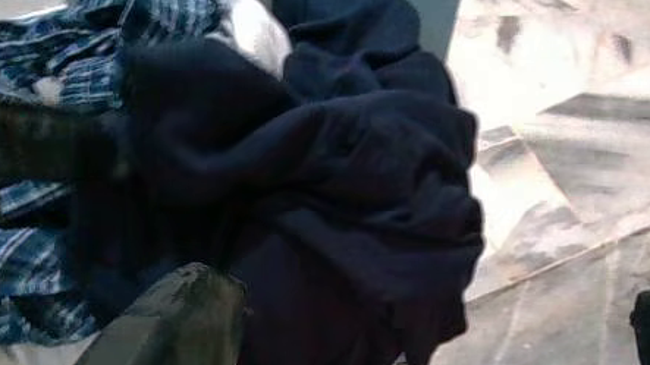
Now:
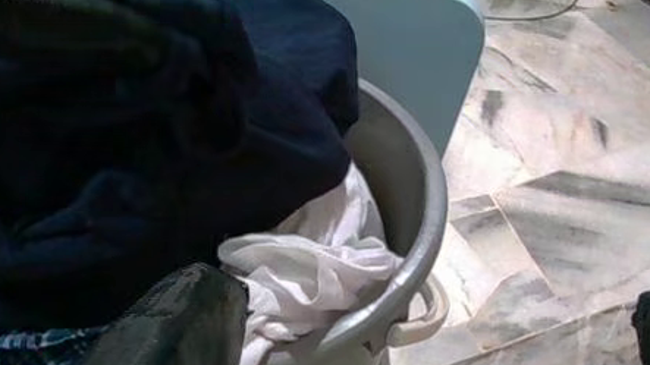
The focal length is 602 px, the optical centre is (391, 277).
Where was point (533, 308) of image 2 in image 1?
[559, 236]
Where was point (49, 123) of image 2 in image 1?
moved
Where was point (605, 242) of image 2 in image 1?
[631, 163]
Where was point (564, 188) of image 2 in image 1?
[586, 111]
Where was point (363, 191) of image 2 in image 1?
hidden
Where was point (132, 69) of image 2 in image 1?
moved
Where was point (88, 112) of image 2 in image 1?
moved
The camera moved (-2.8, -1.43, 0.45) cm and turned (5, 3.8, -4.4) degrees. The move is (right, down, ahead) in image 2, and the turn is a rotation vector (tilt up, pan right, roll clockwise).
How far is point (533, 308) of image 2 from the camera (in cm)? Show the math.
Match in image 1: (559, 236)
Lens distortion: small
Without the rotation = (559, 236) rotated by (-5, -3.8, 4.4) degrees = (517, 300)
Shift in x = 517 - 533 = -16 px
Pixels from centre = 517 - 391 = 126 px
Depth = (focal length · move right - pixels from centre · move ahead) / shift = (602 · (-2.8) - 126 · 0.45) / (-16) = (-1685.6 - 56.7) / (-16) = -1742.3 / (-16) = 108.9 cm
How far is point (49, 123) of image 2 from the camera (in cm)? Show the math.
Match in image 1: it moved, so can't triangulate
Estimated depth ≈ 26.6 cm
